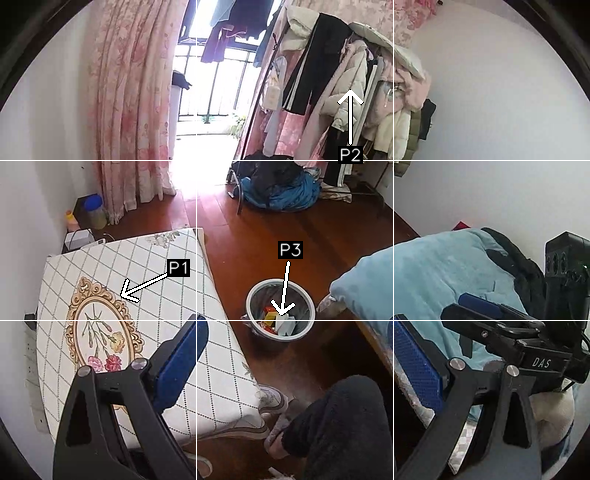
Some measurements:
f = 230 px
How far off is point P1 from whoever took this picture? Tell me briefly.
The estimated depth of point P1 from the camera is 43.9 centimetres.
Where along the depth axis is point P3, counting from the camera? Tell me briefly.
Point P3 has a depth from the camera of 89.7 centimetres.
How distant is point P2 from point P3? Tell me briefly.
The estimated distance from point P2 to point P3 is 120.9 centimetres.
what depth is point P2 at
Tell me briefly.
From where the picture was taken, point P2 is about 102.2 centimetres away.
